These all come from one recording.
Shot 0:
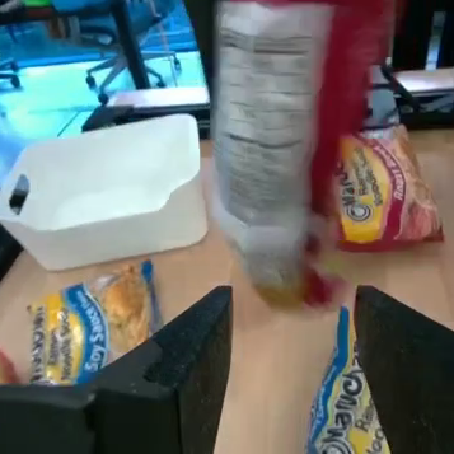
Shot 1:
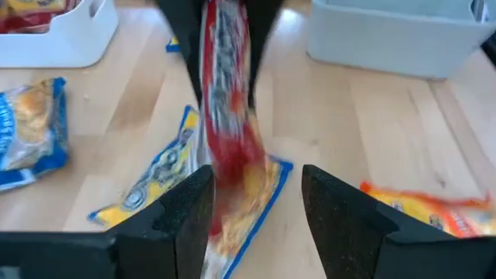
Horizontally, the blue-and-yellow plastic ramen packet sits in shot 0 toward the left.
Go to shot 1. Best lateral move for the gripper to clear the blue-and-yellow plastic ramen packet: right.
